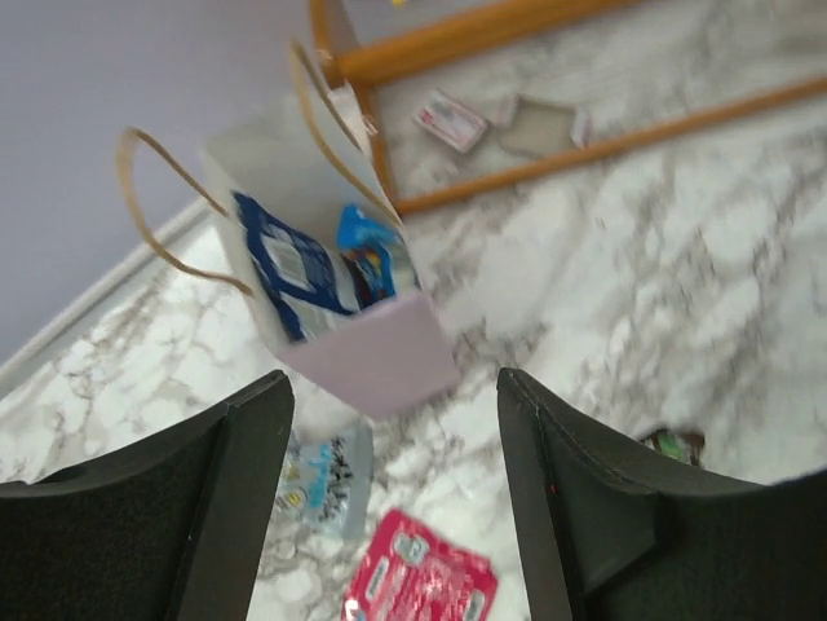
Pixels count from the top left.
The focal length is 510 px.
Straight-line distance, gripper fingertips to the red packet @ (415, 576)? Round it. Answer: approx. 29 cm
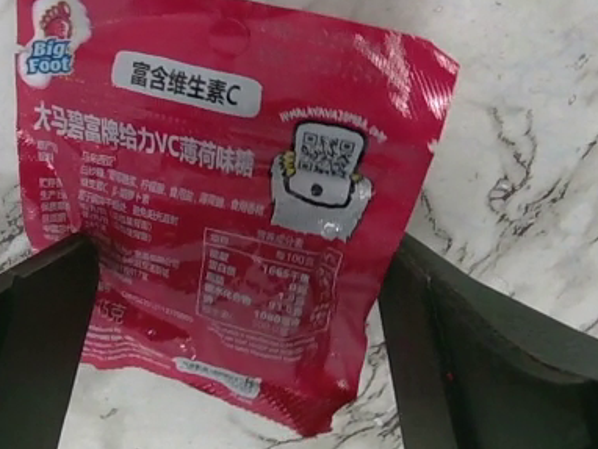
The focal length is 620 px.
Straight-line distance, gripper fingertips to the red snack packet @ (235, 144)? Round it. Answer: approx. 4 cm
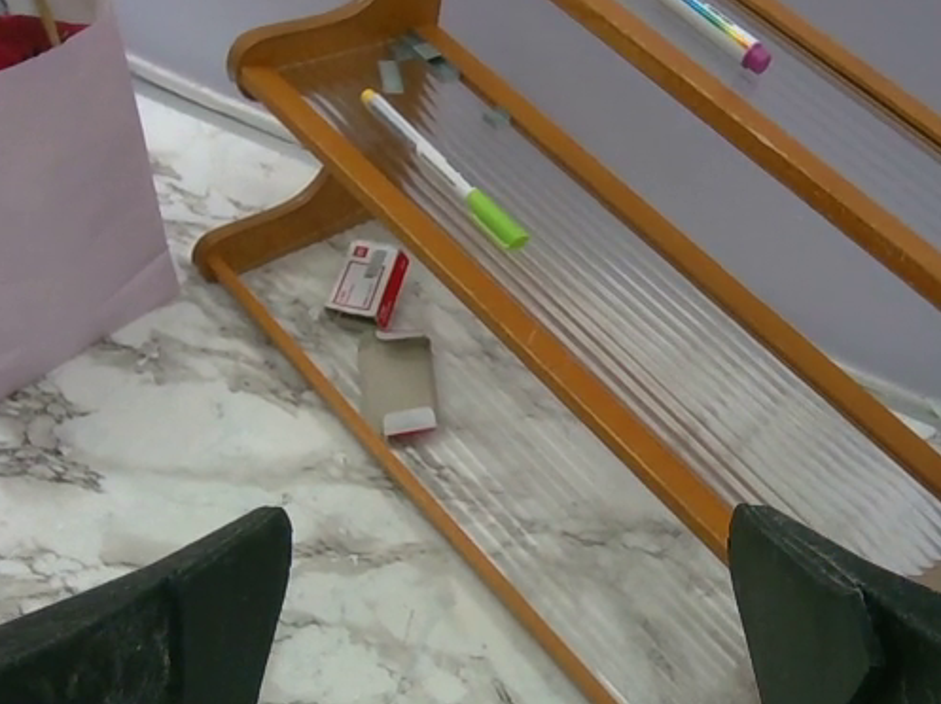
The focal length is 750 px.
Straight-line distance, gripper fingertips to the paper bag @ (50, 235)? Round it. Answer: approx. 38 cm
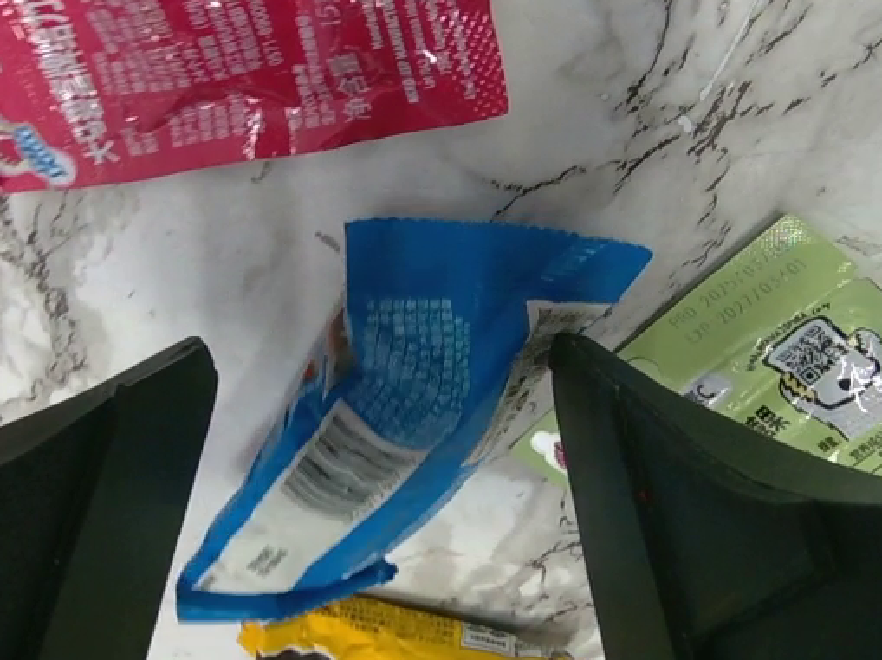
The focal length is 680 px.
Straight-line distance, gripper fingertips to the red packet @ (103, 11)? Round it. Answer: approx. 8 cm
